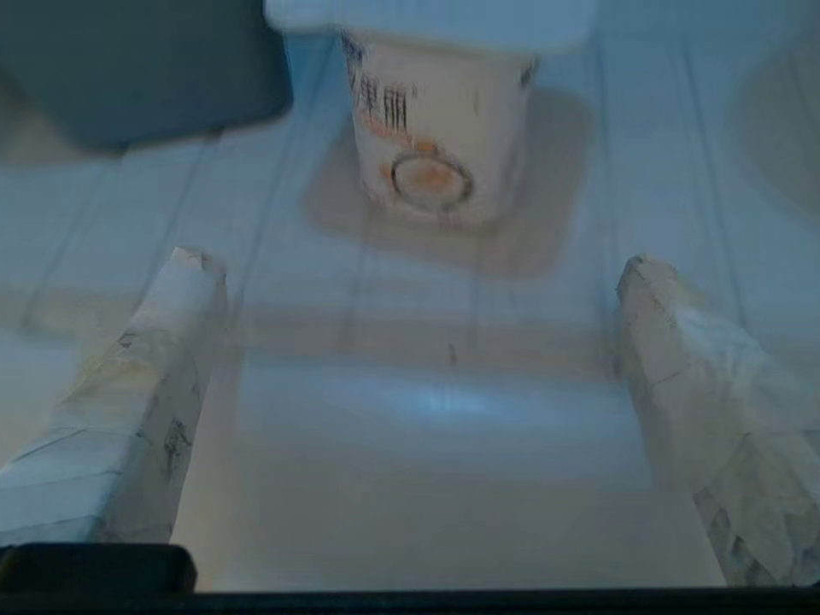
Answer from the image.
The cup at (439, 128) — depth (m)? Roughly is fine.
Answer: around 0.13 m
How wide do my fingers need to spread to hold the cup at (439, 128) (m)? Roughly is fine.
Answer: around 0.04 m
